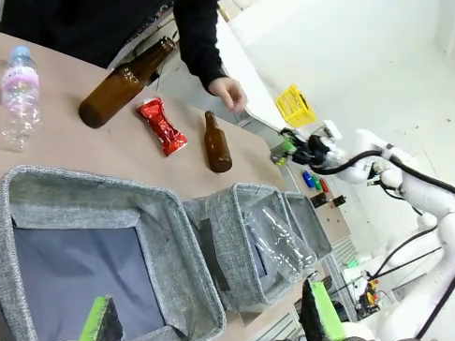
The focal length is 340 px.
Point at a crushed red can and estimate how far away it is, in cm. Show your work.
Pixel: (172, 139)
Edges: (145, 100), (177, 149)
Size in the image = sqrt((177 - 145)^2 + (149 - 100)^2) = 59 px
True size ≈ 11.7 cm
Depth = focal length * true size / size in the image = 340 * 11.7 / 59 = 67.4 cm
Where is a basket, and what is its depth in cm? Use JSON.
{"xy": [295, 111], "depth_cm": 231.5}
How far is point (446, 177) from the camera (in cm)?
276.7
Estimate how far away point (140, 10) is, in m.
0.587
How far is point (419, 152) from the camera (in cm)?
292.8
